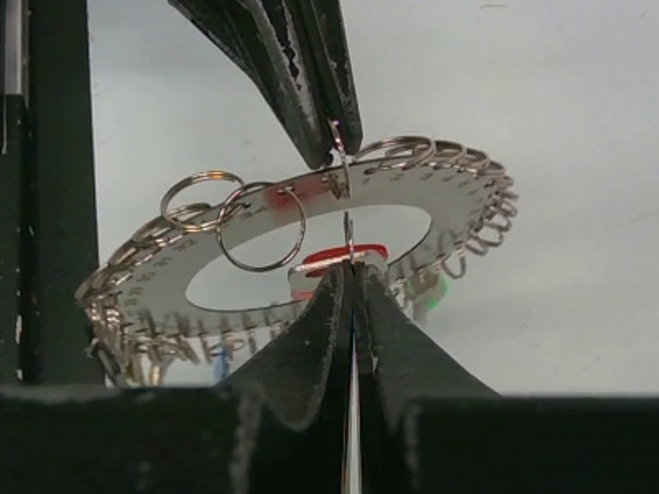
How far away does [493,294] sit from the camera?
16.86 inches

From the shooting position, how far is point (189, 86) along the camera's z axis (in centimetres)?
43.6

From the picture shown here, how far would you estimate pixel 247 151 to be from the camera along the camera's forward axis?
0.43 meters

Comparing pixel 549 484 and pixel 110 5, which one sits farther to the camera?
pixel 110 5

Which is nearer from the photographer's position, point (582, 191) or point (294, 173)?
point (294, 173)

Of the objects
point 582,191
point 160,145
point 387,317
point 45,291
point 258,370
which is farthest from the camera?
point 582,191

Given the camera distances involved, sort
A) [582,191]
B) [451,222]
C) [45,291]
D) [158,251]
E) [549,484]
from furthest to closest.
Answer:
[582,191]
[45,291]
[451,222]
[158,251]
[549,484]

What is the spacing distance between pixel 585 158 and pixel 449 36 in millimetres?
143

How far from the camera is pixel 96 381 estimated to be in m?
0.36

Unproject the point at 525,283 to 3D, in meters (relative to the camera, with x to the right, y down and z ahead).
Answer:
(0.134, 0.025, 0.437)

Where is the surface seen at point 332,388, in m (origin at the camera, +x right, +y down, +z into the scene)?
(0.000, 0.018, 0.083)

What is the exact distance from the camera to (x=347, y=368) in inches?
3.66

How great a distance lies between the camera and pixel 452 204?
0.20 meters

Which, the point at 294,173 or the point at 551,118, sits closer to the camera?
the point at 294,173

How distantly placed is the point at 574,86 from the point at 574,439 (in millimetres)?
528

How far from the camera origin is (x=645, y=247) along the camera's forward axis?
0.47m

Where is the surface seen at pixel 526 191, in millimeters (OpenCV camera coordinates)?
(144, -41, 463)

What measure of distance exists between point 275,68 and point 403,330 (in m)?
0.08

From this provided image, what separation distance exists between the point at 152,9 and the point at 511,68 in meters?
0.28

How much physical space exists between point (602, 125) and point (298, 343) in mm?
470

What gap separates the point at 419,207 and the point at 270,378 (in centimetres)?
12.1

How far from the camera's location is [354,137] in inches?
6.49

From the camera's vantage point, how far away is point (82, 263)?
0.38 meters
